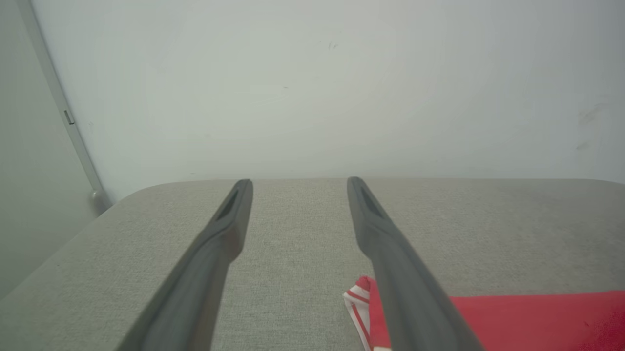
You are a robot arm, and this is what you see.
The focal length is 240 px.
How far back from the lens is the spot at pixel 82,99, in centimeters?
around 58 centimeters
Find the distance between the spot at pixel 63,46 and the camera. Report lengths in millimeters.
around 523 millimeters
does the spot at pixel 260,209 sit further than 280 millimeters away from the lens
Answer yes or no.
yes
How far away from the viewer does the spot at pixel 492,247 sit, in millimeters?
around 297 millimeters
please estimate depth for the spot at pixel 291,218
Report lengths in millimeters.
around 357 millimeters
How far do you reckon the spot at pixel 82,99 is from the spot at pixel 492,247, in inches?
around 35 inches
